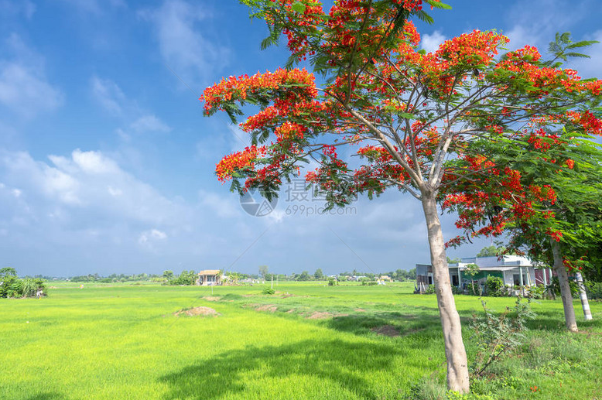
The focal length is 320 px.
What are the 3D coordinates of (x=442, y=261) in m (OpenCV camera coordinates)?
(2.88, 1.25, 6.64)

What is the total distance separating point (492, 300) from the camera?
114 ft

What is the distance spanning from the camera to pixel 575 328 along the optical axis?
536 inches

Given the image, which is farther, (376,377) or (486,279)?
(486,279)

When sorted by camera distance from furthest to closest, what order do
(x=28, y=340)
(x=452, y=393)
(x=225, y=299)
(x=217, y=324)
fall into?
(x=225, y=299), (x=217, y=324), (x=28, y=340), (x=452, y=393)

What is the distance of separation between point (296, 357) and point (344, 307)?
17196 millimetres

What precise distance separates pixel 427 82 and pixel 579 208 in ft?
27.0

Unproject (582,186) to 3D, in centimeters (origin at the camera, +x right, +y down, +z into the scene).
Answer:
(832, -42, 964)

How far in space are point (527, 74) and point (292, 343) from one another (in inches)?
480

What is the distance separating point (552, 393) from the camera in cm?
672

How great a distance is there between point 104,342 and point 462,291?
162ft

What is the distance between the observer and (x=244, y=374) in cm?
943

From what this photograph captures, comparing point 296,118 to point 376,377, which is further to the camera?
point 376,377

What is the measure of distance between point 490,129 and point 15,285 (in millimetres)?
68980

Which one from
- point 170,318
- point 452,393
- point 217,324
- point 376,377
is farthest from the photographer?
point 170,318

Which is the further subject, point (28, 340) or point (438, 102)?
point (28, 340)

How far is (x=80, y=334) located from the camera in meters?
17.5

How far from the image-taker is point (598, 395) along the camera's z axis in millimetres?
6653

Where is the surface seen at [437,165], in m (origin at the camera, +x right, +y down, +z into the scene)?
(3.17, -0.79, 7.55)

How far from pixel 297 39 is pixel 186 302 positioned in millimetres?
40987

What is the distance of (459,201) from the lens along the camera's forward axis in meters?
11.1

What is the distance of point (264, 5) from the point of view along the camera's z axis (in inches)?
201

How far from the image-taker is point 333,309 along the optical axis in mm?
26116
